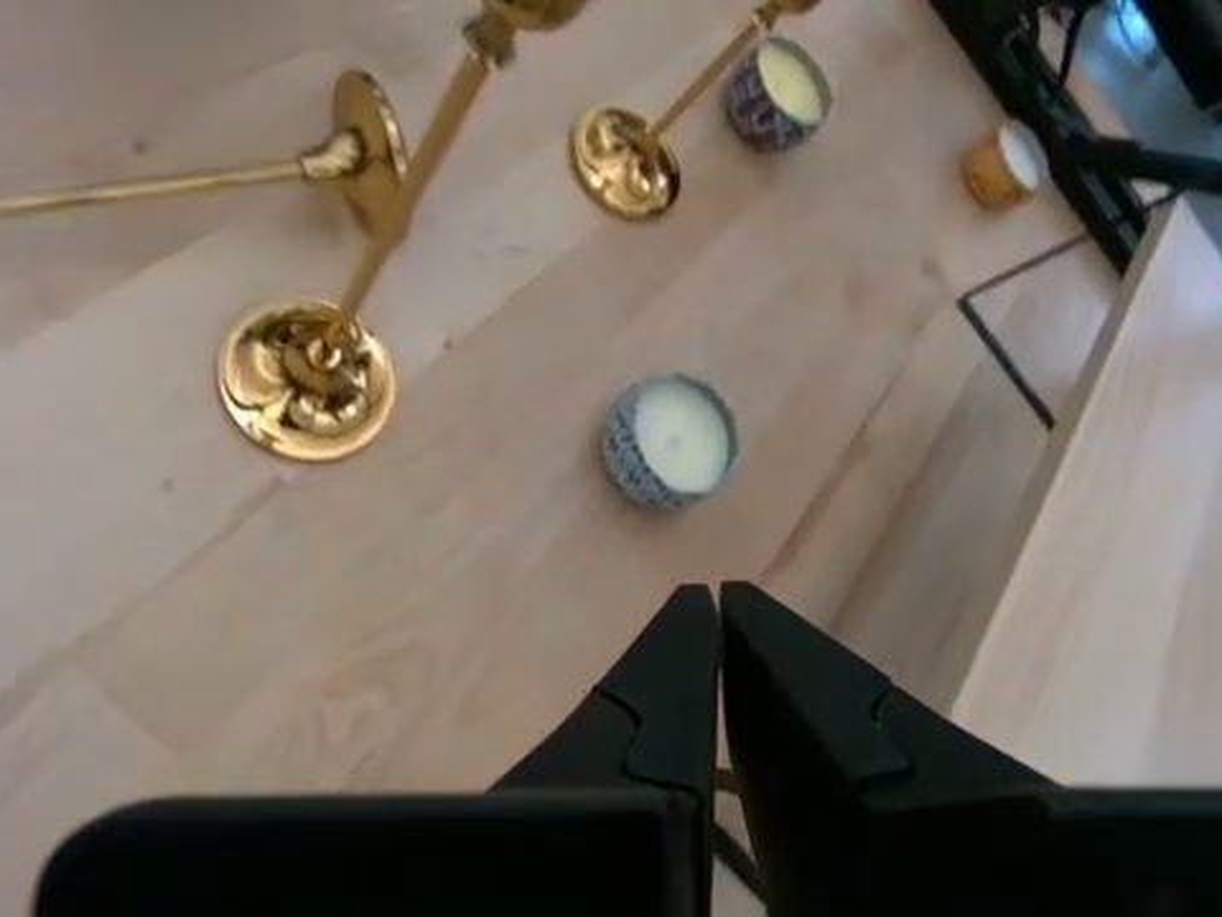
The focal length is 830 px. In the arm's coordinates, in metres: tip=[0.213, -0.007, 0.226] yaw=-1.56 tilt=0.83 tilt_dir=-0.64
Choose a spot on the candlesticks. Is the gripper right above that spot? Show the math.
Candlesticks: at (309, 383)
Spot straight below the gripper: (305, 671)
Offset right in the picture ≈ -0.011 m
Offset up in the picture ≈ 0.109 m
Picture right, in the arm's axes = (cos(yaw), sin(yaw)) = (cos(-1.56), sin(-1.56)) = (0.011, -1.000)
Picture up, in the arm's axes = (-sin(yaw), cos(yaw)) = (1.000, 0.011)
Move = offset right * picture right + offset up * picture up = -0.011 * (0.011, -1.000) + 0.109 * (1.000, 0.011) = (0.109, 0.012) m
Goal = tip + move = (0.213, -0.007) + (0.109, 0.012) = (0.322, 0.005) m
Distance to move = sqrt(0.109^2 + 0.012^2) = 0.110 m
Lined up (within 0.02 m)? 0.110 >= 0.02, so no
